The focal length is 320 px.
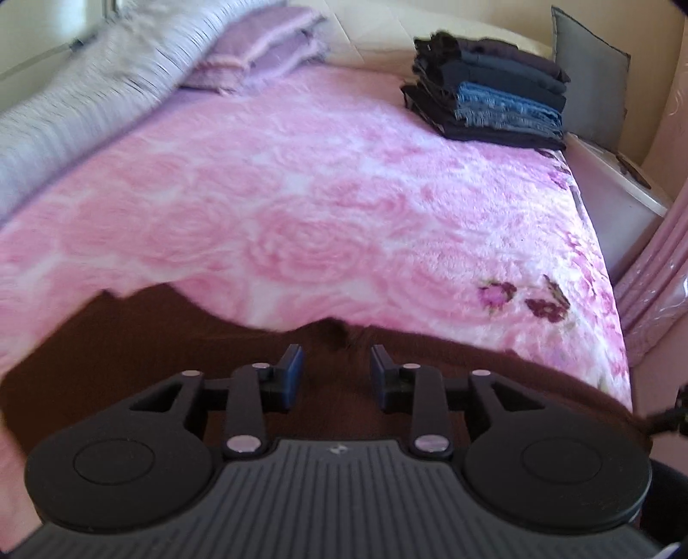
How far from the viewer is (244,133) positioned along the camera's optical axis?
0.452 metres

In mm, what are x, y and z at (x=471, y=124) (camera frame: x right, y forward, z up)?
(247, 508, 280)

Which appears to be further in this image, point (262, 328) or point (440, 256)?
point (440, 256)

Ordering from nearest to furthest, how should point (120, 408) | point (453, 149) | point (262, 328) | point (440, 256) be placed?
point (120, 408) < point (262, 328) < point (440, 256) < point (453, 149)

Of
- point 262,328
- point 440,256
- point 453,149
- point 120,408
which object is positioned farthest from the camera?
point 453,149

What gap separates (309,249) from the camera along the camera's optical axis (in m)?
0.281

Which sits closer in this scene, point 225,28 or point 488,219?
point 488,219

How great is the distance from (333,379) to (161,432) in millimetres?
129

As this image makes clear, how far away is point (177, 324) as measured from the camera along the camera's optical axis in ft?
0.698

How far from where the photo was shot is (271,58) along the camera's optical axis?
0.652m

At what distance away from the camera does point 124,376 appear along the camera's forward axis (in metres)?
0.177

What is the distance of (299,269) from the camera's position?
26.5 cm

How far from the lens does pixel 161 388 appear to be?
8.2cm

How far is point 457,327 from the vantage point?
237mm

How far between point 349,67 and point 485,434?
3.270 feet

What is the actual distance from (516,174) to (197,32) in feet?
2.255

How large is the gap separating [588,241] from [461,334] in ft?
0.951

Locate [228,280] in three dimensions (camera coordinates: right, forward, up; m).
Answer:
(-0.087, 0.250, -0.003)

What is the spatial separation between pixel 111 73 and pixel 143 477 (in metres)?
0.745

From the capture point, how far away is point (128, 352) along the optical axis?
0.190m

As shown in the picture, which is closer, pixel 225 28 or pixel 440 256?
pixel 440 256

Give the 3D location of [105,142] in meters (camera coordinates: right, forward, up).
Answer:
(-0.412, 0.424, 0.238)

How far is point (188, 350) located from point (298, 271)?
11.0 cm
